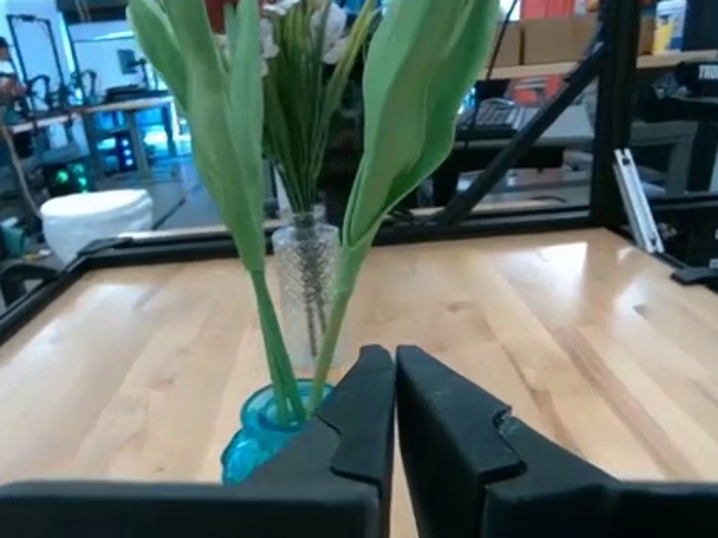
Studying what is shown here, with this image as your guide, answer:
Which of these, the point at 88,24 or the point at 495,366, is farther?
the point at 88,24

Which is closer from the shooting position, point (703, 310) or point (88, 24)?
point (703, 310)

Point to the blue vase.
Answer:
[265,418]

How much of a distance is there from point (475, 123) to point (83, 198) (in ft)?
6.457

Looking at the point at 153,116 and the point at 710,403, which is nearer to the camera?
the point at 710,403

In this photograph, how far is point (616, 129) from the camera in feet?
2.379

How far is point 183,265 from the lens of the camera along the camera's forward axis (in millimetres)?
742

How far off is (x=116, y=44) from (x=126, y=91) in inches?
15.99

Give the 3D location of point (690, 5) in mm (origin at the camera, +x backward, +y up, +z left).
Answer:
(-2702, 1281, -1610)

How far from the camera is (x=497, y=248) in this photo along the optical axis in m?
0.717

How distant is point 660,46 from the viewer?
267.0 centimetres

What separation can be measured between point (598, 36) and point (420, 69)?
2.280 ft

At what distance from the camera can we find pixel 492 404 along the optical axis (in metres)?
0.078

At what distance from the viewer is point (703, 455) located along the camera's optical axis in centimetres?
33.6

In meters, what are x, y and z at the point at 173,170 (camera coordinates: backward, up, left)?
(-4.978, 0.909, 1.710)

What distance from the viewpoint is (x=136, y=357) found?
1.643 feet

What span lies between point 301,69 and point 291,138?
51 millimetres

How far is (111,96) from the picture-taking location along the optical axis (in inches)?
188.26
